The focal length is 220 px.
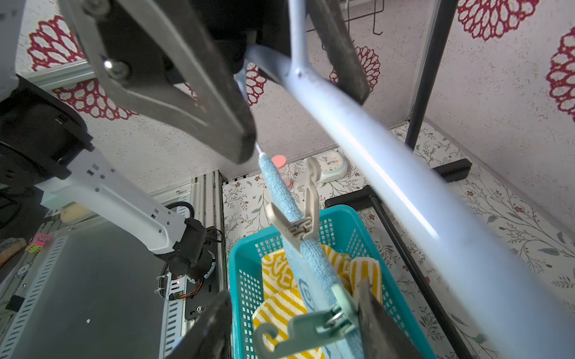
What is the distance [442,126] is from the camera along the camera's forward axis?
70.7 centimetres

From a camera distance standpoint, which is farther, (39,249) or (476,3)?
(39,249)

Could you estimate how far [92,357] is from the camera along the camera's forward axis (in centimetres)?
46.4

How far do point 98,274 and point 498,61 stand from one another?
1.096 metres

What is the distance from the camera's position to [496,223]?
47.4cm

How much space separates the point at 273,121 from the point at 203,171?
287mm

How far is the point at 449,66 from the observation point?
62.1 cm

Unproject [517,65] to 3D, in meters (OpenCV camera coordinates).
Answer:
(0.503, -0.233, 0.461)

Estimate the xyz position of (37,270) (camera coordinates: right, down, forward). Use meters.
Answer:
(-0.691, 0.237, 0.637)

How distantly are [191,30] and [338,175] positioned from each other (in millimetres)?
601

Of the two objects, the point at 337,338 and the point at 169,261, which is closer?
the point at 337,338

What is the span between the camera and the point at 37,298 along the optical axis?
581 mm

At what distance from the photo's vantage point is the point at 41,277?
619 mm

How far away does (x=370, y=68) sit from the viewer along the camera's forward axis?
658 mm

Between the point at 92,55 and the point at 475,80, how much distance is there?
0.768m

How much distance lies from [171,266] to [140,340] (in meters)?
0.176

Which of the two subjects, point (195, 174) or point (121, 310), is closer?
point (121, 310)

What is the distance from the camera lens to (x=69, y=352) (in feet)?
1.578

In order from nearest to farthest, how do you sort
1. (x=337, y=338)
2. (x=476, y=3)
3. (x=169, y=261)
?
(x=337, y=338) < (x=169, y=261) < (x=476, y=3)

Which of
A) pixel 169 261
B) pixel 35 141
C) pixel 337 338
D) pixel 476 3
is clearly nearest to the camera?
pixel 337 338

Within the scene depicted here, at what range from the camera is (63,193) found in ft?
1.031

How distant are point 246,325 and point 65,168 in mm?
334

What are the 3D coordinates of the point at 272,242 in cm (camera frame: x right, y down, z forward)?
(-3.0, 12.3, 46.2)
